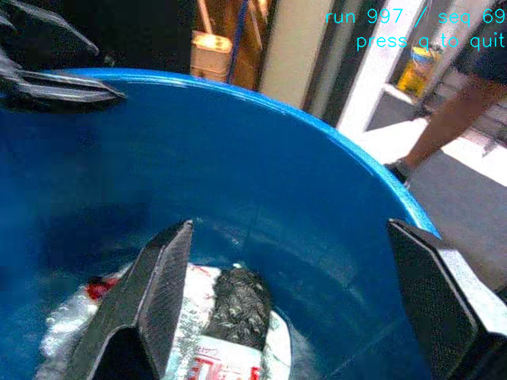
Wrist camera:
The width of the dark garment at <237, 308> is 5.7 cm.
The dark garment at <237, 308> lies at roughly 30.9 cm from the camera.
